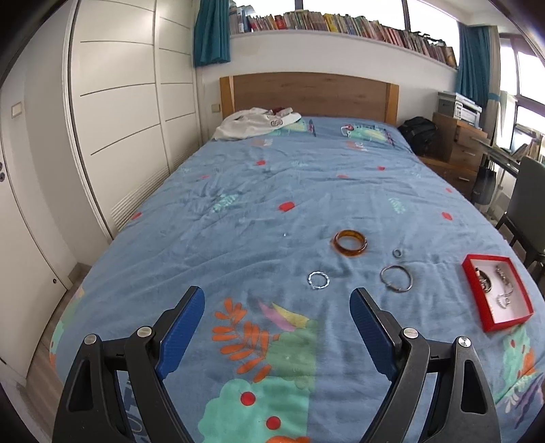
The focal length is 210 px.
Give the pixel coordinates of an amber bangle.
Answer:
(349, 241)

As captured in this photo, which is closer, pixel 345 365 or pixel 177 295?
pixel 345 365

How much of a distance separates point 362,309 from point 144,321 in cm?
38.2

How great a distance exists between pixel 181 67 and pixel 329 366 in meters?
1.995

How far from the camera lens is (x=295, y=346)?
0.932 feet

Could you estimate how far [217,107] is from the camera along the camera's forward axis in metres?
1.642

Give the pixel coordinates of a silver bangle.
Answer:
[395, 278]

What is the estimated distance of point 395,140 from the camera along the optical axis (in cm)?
122.0

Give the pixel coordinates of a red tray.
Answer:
(469, 274)

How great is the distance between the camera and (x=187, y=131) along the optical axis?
1.533m

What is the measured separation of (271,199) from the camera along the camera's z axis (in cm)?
60.9

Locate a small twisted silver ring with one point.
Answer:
[318,280]

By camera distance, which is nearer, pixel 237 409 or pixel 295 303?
pixel 237 409

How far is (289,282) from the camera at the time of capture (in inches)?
14.82

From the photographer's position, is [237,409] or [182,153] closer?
[237,409]

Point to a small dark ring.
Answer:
(397, 253)

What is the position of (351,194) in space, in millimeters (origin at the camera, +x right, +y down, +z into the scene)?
(234, -123, 631)

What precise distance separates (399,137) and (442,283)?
134.5cm

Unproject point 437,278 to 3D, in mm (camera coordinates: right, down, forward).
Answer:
(345, 99, 348)

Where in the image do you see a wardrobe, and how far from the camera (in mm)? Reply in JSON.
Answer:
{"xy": [119, 119], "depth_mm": 737}

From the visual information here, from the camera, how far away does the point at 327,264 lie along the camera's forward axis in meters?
0.406

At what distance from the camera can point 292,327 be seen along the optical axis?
0.309 m

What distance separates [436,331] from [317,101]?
1.773 meters
